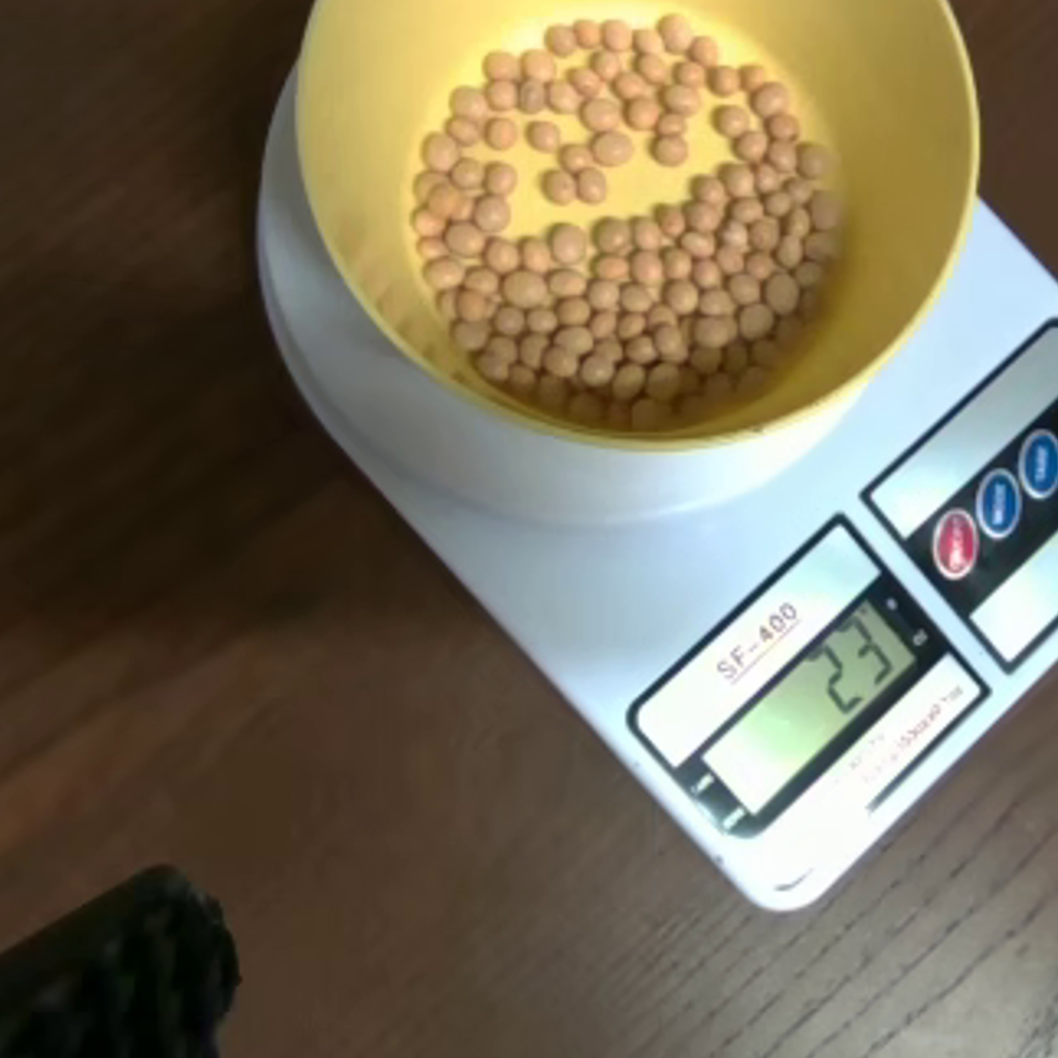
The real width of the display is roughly 2 centimeters.
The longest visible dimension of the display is 5 centimeters.
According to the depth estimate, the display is 24 centimeters from the camera.
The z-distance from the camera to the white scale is 24 centimeters.
